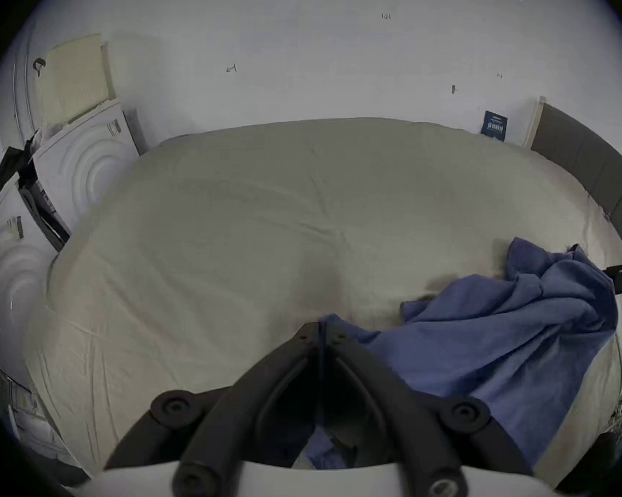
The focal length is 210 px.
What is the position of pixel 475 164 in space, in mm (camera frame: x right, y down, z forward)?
(447, -227, 415)

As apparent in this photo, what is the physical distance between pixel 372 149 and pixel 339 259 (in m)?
0.369

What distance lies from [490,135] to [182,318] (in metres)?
1.357

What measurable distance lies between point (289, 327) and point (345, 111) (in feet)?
2.875

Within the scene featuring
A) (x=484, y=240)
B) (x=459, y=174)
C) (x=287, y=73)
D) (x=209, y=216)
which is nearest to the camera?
(x=484, y=240)

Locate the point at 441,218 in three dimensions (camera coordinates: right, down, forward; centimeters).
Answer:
(20.3, -4.5, 27.8)

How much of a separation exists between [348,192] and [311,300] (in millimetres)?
203

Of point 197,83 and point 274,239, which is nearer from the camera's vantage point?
point 274,239

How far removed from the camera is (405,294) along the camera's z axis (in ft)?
0.672

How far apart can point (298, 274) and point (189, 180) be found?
15.00 inches

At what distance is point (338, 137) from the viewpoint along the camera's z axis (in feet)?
1.774

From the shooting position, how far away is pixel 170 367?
0.165m

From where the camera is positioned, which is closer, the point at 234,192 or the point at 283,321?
the point at 283,321

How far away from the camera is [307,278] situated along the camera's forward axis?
8.97 inches

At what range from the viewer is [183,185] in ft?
1.324

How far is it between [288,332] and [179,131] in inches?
45.08

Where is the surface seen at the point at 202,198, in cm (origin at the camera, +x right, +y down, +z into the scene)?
(-21.0, -9.4, 35.5)

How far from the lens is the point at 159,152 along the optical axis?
675mm

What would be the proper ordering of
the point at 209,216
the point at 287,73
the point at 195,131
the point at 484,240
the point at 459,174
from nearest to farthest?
the point at 484,240, the point at 209,216, the point at 459,174, the point at 287,73, the point at 195,131

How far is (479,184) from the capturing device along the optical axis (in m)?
0.346

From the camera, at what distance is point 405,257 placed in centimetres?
23.7

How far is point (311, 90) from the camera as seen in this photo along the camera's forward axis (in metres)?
0.691

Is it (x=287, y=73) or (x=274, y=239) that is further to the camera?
(x=287, y=73)
